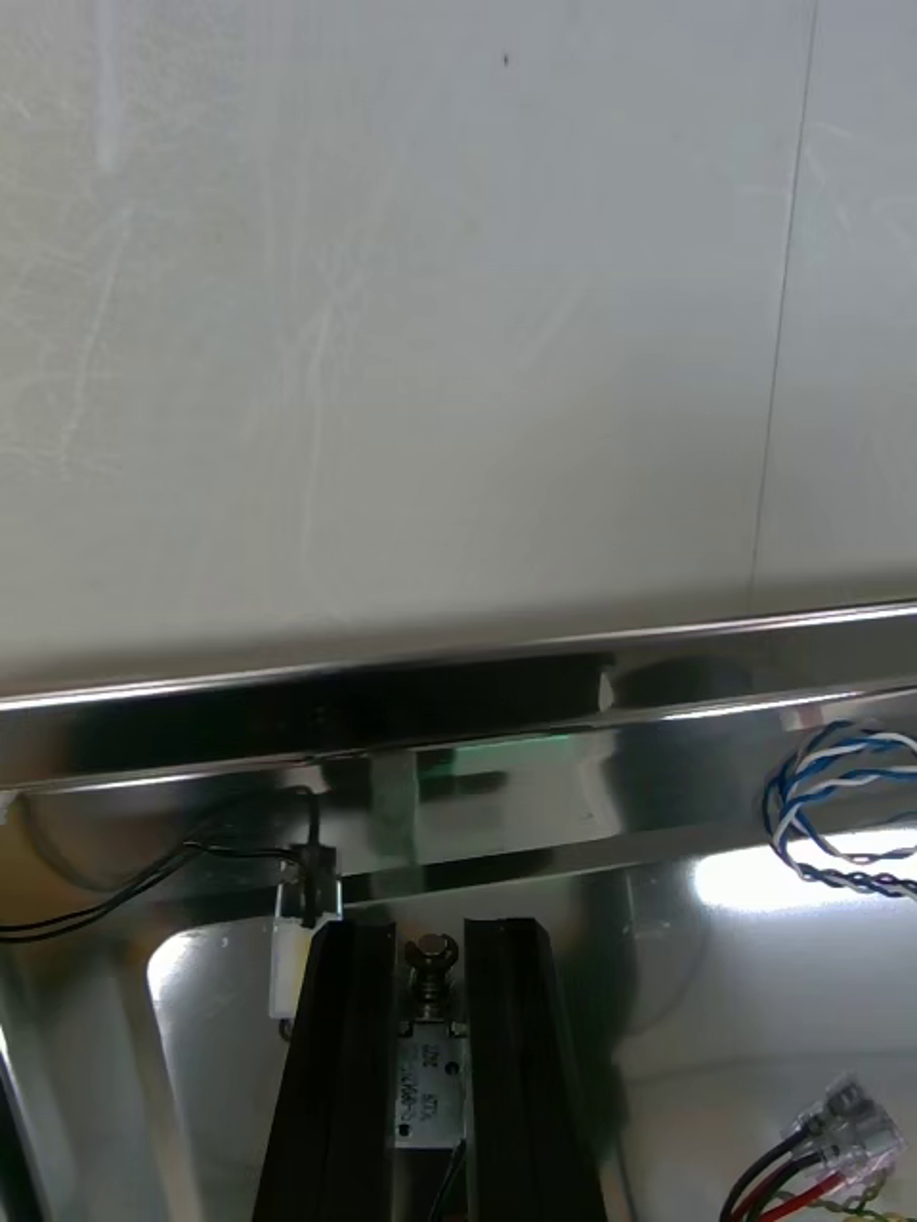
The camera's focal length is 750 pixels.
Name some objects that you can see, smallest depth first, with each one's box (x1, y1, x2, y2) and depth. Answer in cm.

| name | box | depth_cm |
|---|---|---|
| black wire | [0, 787, 319, 945] | 12.8 |
| shiny metal tray | [0, 605, 917, 1222] | 13.6 |
| blue and white wire | [762, 722, 917, 899] | 14.2 |
| black wire | [720, 1128, 806, 1222] | 17.0 |
| clear plastic wire connector | [795, 1075, 906, 1197] | 17.2 |
| black wire | [745, 1153, 821, 1222] | 17.3 |

